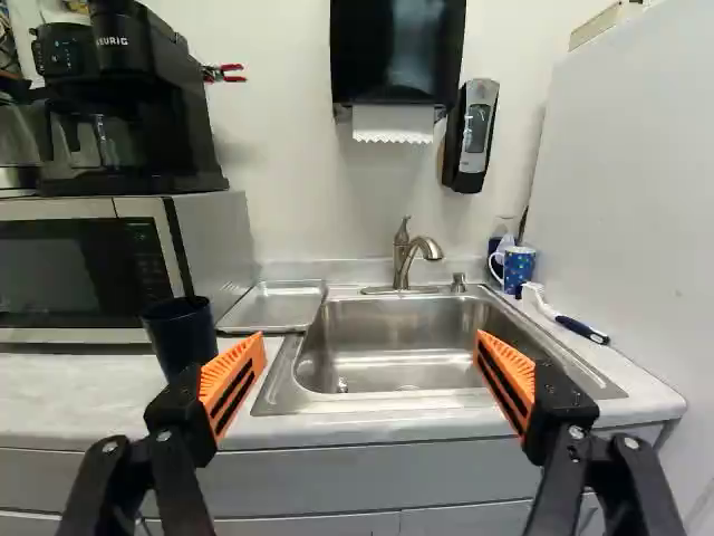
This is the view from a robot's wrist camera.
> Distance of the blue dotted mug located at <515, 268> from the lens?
0.818 m
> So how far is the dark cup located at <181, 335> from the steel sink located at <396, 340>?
0.625 m
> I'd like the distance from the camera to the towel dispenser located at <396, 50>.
0.572 m
